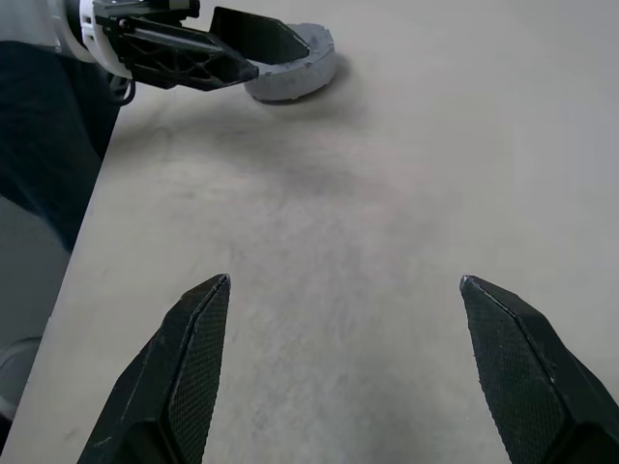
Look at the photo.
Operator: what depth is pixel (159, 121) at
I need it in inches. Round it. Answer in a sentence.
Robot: The camera sees pixel (159, 121) at a depth of 13 in.
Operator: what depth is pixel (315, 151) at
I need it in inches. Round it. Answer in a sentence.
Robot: The camera sees pixel (315, 151) at a depth of 10 in.
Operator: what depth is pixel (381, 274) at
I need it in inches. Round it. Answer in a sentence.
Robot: The camera sees pixel (381, 274) at a depth of 7 in.
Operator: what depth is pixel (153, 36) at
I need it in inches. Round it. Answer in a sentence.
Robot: The camera sees pixel (153, 36) at a depth of 8 in.
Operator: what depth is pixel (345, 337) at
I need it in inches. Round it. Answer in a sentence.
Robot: The camera sees pixel (345, 337) at a depth of 7 in.
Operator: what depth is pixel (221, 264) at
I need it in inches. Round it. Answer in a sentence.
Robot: The camera sees pixel (221, 264) at a depth of 8 in.
